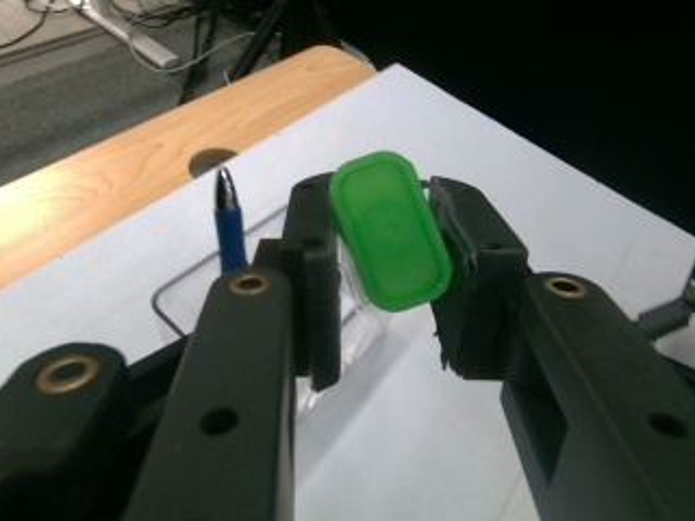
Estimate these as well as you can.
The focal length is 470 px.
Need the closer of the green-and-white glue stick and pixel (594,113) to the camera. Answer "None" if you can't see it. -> None
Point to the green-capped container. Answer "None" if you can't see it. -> (389,231)
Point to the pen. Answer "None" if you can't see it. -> (229,224)
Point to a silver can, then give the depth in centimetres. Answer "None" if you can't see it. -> None
